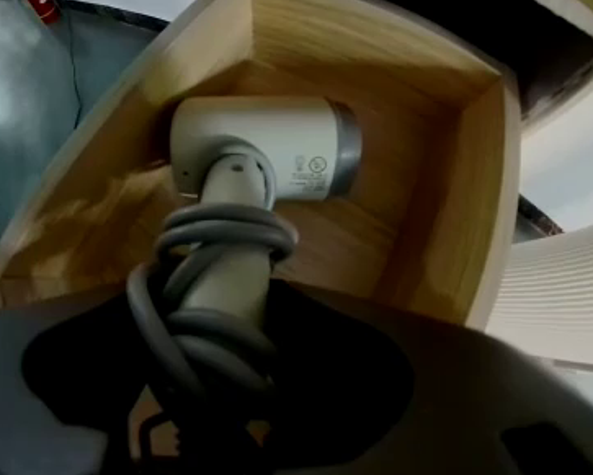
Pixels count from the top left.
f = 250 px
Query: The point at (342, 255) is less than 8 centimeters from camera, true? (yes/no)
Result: no
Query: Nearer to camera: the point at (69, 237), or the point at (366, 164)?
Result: the point at (69, 237)
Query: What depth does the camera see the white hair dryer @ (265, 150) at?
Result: about 13.3 centimeters
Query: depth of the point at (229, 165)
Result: about 12.3 centimeters
